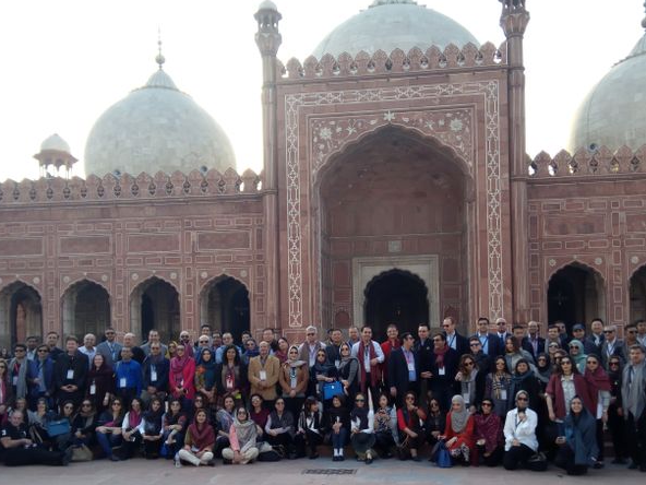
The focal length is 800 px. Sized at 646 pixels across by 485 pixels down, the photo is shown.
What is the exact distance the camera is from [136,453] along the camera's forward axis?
26.5 feet

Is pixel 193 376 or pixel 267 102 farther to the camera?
pixel 267 102

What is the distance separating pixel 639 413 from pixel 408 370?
7.14 ft

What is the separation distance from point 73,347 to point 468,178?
26.3ft

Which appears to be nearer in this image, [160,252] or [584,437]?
[584,437]

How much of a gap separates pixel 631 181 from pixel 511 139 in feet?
7.37

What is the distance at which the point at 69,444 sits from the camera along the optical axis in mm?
7851

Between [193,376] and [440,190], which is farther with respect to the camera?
[440,190]

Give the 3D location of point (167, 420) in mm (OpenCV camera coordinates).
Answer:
(-1510, 1722, 7832)

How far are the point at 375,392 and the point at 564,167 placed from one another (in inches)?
299

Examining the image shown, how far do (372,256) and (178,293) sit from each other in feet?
12.4

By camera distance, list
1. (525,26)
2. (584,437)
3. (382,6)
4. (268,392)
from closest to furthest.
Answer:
(584,437) < (268,392) < (525,26) < (382,6)

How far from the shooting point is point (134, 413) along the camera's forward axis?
7902 mm

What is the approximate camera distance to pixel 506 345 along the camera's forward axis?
7448 millimetres

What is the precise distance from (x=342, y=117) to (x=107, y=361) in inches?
280

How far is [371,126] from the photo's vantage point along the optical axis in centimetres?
1401

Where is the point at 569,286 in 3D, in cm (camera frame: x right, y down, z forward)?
(489, 88, 1586)

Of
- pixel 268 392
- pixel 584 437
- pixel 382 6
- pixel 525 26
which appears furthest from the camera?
pixel 382 6

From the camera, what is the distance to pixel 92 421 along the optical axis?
26.3 ft

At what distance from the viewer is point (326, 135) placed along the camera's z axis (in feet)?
46.5

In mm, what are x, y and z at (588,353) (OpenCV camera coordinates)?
(2556, 1066, 7677)

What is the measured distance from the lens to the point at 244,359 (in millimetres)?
8226

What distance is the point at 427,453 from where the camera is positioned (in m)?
7.69
